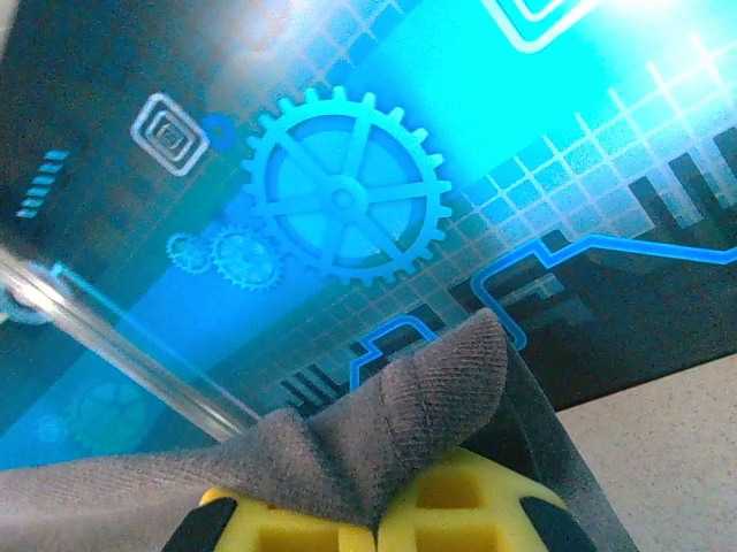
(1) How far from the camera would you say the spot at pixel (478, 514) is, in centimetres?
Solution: 5.9 centimetres.
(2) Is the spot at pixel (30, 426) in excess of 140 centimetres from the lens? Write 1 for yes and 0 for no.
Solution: 0
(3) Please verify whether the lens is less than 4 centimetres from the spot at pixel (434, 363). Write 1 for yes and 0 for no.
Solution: 0
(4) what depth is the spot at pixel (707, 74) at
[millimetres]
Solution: 424 millimetres.
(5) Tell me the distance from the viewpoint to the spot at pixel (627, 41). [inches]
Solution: 16.7 inches.
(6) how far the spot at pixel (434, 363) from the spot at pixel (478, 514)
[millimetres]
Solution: 28 millimetres.
